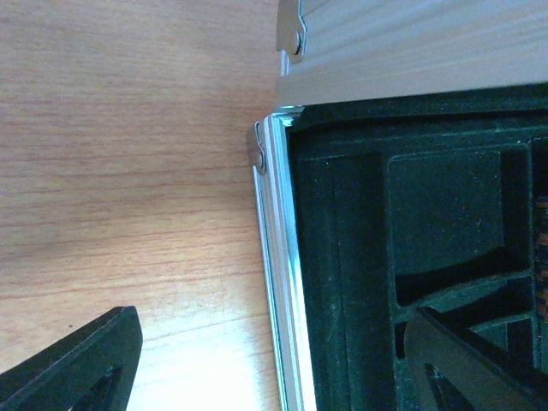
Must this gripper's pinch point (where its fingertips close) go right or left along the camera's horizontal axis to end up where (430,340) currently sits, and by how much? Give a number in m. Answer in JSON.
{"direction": "right", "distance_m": 0.038}

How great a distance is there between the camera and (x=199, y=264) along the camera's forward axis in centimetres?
13.8

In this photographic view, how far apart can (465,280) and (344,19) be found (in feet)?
0.543

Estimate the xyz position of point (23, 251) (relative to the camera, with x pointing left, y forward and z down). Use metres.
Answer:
(0.086, 0.116, 0.015)

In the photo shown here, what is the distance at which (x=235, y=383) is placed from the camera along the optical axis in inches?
5.76

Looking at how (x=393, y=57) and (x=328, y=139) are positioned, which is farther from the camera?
(x=328, y=139)

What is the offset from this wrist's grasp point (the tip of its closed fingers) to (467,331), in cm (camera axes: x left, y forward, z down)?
(-4.3, -2.1, -0.6)

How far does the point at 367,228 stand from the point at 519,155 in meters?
0.106

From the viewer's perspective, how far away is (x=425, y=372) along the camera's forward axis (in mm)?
84

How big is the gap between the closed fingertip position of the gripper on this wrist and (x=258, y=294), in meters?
0.054

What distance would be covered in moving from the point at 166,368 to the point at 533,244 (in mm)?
204

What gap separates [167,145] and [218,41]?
4.8 centimetres

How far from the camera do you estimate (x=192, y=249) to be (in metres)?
0.137

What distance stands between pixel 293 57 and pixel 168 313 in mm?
106

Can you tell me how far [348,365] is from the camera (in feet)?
0.503

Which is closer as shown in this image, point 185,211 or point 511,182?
point 185,211

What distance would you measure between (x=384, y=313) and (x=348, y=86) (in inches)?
4.41

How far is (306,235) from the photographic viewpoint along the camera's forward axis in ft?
0.463

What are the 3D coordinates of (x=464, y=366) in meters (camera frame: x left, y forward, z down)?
(-0.039, 0.067, 0.032)

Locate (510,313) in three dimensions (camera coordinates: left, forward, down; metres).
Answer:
(-0.140, 0.193, 0.062)

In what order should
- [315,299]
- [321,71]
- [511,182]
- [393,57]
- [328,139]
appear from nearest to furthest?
[393,57], [321,71], [328,139], [315,299], [511,182]

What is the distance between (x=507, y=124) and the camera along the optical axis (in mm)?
145

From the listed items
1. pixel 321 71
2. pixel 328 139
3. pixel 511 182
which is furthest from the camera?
pixel 511 182

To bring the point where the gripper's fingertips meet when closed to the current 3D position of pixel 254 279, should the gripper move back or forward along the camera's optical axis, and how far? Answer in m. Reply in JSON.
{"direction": "forward", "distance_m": 0.053}

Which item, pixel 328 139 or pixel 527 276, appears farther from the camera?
pixel 527 276

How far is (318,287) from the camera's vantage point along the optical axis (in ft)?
0.474

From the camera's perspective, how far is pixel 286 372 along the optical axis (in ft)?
0.454
